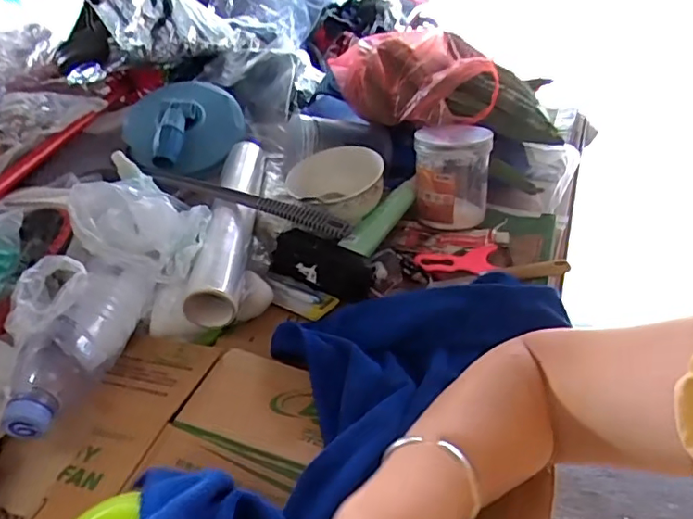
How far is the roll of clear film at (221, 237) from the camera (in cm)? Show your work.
Opposite edges: (244, 140), (208, 328)
Real span across the line of sight ≈ 21.5 cm
Span in pixels = √((244 - 208)² + (328 - 140)²) = 191 px
Focal length ≈ 560 px
Depth = focal length × real span / span in pixels = 560 × 21.5 / 191 = 63.0 cm
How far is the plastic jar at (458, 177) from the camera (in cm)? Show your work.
Opposite edges: (453, 125), (453, 230)
Real span across the line of sight ≈ 12.0 cm
Span in pixels = 230 - 125 = 105 px
Depth = focal length × real span / span in pixels = 560 × 12.0 / 105 = 64.0 cm
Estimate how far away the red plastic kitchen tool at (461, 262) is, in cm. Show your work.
Opposite edges: (413, 260), (497, 247)
Real span across the line of sight ≈ 9.2 cm
Span in pixels = √((497 - 413)² + (260 - 247)²) = 85 px
Depth = focal length × real span / span in pixels = 560 × 9.2 / 85 = 60.6 cm
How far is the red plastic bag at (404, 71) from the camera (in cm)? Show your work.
Opposite edges: (332, 75), (499, 75)
Real span across the line of sight ≈ 21.6 cm
Span in pixels = 499 - 332 = 167 px
Depth = focal length × real span / span in pixels = 560 × 21.6 / 167 = 72.4 cm
